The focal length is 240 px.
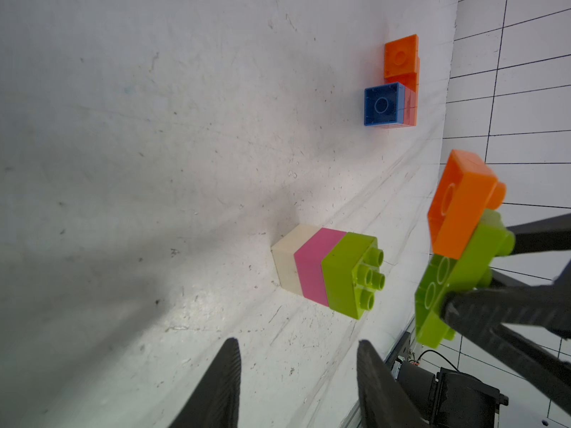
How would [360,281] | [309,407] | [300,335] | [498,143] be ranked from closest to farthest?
[360,281] → [300,335] → [309,407] → [498,143]

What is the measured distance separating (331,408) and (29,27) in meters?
0.32

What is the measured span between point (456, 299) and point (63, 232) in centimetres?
14.0

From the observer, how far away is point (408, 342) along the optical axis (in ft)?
1.51

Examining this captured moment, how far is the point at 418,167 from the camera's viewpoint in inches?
15.93

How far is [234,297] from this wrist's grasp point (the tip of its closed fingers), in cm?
5.3

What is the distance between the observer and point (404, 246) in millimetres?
389

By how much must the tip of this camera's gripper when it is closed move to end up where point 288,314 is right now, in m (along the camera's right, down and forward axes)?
(-0.004, 0.017, 0.079)

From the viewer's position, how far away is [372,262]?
5.19 inches

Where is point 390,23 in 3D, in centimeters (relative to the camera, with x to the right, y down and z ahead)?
(11.3, -19.0, 24.9)

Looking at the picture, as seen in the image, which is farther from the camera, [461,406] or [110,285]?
[461,406]

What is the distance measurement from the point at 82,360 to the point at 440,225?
13.7 cm

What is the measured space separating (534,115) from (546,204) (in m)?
0.18

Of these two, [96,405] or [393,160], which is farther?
[393,160]

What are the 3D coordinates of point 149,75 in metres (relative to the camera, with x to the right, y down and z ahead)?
(-0.049, -0.048, 0.092)

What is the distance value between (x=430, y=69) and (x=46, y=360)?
52.3 cm

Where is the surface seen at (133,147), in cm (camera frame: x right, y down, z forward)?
(-5.5, -2.2, 9.1)

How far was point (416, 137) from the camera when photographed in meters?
0.37

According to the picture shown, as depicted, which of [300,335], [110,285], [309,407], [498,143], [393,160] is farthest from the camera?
[498,143]

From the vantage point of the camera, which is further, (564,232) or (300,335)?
(300,335)

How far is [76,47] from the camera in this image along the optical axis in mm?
77

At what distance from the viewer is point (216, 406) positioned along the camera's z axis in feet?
0.23

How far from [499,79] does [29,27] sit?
0.73m

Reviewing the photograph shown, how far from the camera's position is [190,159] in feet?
0.35

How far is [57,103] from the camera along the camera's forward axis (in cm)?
7.6

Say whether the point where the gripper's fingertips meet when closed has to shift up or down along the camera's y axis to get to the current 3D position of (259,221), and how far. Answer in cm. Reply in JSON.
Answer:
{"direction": "up", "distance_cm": 4.7}

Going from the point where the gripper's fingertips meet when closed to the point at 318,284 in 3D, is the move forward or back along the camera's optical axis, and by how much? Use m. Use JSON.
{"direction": "forward", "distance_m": 0.042}
